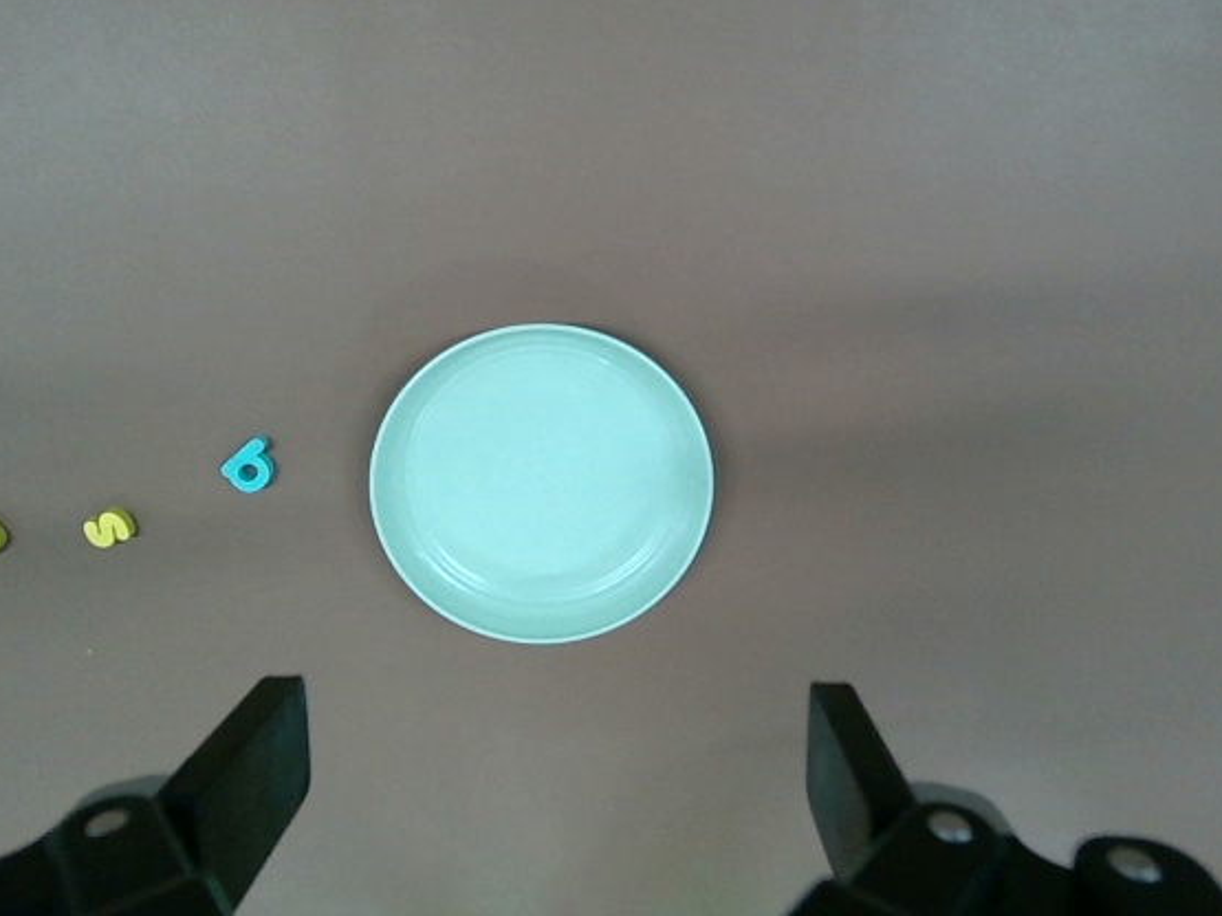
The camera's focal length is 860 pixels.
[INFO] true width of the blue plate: 19.8 centimeters
